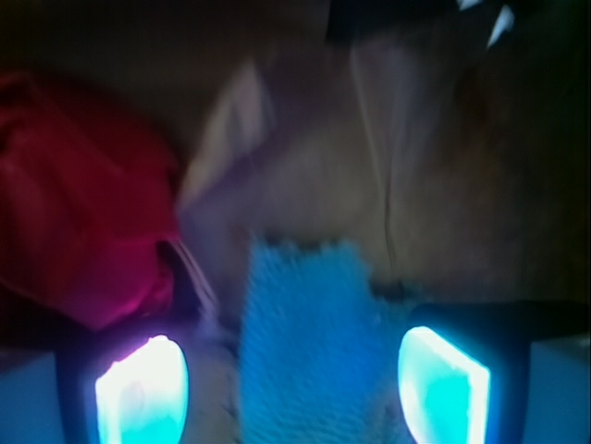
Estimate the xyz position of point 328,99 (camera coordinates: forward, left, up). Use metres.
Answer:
(0.076, -0.012, 0.032)

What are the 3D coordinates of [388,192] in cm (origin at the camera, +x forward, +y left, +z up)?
(7.8, -2.7, 0.9)

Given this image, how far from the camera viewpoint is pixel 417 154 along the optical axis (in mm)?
76

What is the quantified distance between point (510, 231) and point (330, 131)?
5.3cm

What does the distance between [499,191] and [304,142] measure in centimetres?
5.2

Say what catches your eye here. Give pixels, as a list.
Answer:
- blue cloth (310, 341)

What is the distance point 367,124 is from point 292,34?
0.094ft

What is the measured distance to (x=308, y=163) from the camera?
0.077 m

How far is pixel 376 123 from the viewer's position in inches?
3.00

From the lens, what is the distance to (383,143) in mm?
77

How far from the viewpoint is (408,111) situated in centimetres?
7.6

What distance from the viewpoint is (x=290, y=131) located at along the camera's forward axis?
0.250 ft

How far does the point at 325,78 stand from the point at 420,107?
2.5 cm

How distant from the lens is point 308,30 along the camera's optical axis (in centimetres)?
7.3

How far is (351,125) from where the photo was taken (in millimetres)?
76
